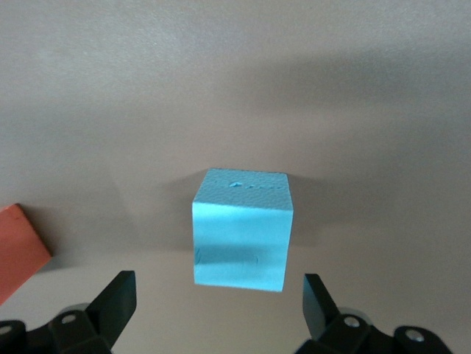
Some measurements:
Lining up the fingers on the loose light blue cube at x=242, y=236 means moving them 1 centimeter right and 3 centimeters up.
The approach-axis offset between the TCP and the loose light blue cube at x=242, y=236 is 1 centimeter.
